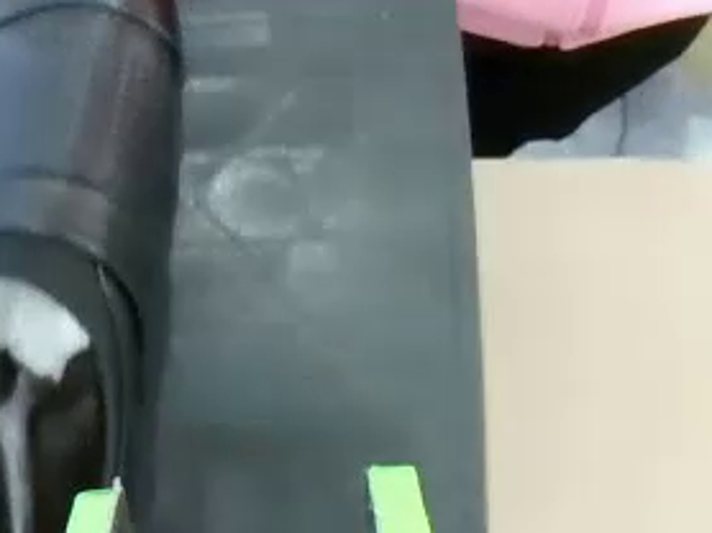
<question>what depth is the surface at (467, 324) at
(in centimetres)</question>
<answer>34.7 cm</answer>
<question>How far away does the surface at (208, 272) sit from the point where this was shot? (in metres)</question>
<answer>0.340 m</answer>
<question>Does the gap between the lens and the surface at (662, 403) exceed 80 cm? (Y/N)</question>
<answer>N</answer>
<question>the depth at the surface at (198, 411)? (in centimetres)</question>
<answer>33.6 cm</answer>
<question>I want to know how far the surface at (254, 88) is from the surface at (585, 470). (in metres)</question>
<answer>0.230 m</answer>
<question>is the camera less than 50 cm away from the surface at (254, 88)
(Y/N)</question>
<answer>Y</answer>
